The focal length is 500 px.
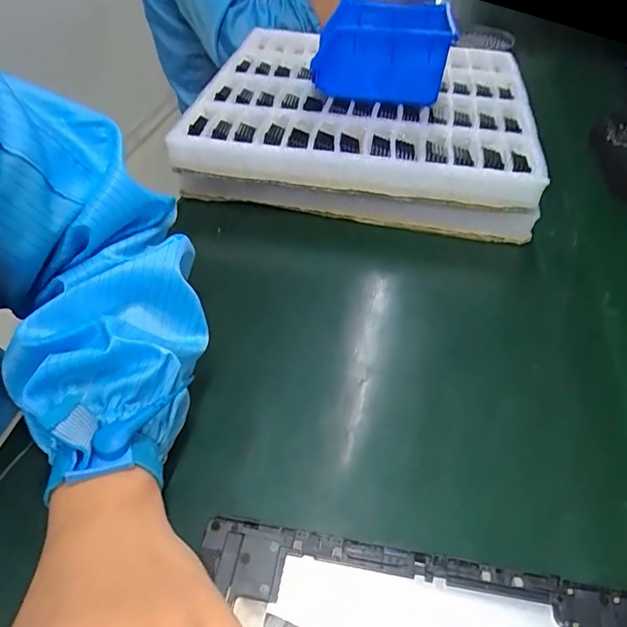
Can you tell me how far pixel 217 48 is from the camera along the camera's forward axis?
701 millimetres

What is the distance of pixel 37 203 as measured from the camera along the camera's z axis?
0.259 meters

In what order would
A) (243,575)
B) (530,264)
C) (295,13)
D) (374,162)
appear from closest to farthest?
(243,575), (374,162), (530,264), (295,13)

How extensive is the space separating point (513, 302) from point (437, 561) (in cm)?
31.0

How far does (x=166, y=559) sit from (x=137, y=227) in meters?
0.189

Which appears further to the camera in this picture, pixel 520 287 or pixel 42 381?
pixel 520 287

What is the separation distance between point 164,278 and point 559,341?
408mm

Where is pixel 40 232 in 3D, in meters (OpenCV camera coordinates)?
(-0.144, -0.043, 0.265)

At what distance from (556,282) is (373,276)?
6.86 inches

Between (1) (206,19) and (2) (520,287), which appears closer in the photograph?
(2) (520,287)

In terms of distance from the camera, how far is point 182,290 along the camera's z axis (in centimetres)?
29.9

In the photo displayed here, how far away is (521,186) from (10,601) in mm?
435

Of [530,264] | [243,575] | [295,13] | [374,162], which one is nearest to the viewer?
[243,575]

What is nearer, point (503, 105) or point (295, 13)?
point (503, 105)

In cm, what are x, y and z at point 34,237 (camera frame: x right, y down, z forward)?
(-14.6, -4.0, 26.3)

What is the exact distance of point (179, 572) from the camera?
21.1cm

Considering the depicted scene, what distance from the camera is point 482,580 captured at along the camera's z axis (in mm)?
247

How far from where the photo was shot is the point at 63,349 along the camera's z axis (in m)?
0.253

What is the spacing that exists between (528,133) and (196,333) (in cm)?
35.0

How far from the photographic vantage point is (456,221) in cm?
44.5

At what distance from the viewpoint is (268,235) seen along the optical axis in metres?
0.487

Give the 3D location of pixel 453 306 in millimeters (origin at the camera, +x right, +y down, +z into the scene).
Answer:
(142, -8, 509)

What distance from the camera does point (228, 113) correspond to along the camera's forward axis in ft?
1.592
